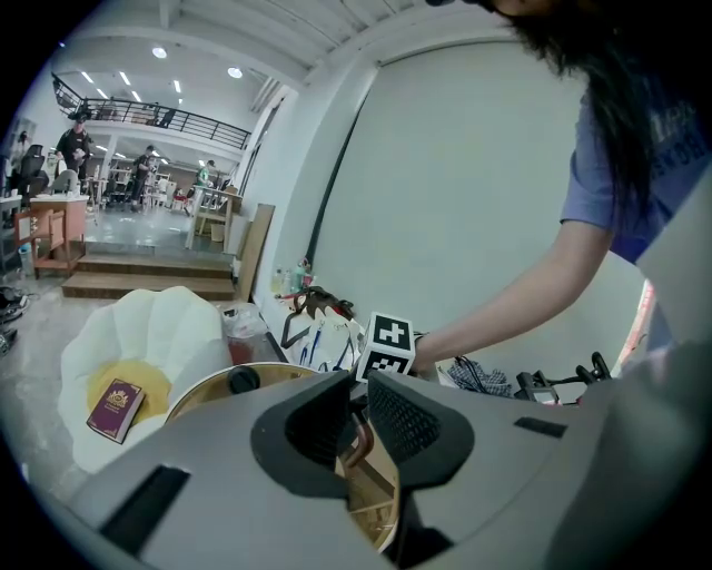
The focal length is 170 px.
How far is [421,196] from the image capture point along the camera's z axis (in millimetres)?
679

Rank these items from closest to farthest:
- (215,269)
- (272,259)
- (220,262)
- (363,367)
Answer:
(363,367)
(272,259)
(215,269)
(220,262)

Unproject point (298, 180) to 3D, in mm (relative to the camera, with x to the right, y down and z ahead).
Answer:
(-404, -722, 1002)

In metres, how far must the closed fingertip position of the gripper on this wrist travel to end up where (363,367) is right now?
0.12

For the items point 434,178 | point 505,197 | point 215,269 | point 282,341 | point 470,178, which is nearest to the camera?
point 505,197

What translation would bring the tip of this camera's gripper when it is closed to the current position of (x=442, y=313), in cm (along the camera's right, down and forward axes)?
(32.0, 5.1, 50.2)

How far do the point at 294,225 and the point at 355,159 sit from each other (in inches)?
24.67

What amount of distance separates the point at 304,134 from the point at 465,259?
56.65 inches

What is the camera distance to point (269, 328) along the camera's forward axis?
3.896ft

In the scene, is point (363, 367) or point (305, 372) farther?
point (305, 372)

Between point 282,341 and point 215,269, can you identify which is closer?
point 282,341

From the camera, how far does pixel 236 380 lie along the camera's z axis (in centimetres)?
34.7

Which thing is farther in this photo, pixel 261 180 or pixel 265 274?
pixel 261 180

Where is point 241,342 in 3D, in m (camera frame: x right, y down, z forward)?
(-0.672, 0.324, 0.836)

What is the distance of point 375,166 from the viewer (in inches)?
34.10

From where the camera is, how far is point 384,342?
0.20 metres

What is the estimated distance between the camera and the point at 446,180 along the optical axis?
23.37 inches

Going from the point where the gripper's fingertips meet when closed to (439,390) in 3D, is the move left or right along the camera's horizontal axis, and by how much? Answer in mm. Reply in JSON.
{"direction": "right", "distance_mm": 32}

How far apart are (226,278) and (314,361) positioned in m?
1.59

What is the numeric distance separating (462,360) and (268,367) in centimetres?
66.8

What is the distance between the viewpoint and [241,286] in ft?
5.28

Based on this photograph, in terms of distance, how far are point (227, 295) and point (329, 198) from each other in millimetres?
1348

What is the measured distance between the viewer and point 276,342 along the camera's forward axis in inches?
44.28

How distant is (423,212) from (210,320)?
3.315ft

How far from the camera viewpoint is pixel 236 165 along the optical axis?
3997 mm

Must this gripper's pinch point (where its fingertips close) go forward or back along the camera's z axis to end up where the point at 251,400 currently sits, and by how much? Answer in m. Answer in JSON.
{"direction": "back", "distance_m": 0.045}

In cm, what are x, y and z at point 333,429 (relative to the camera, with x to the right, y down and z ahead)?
(-1.5, 8.8, 8.5)
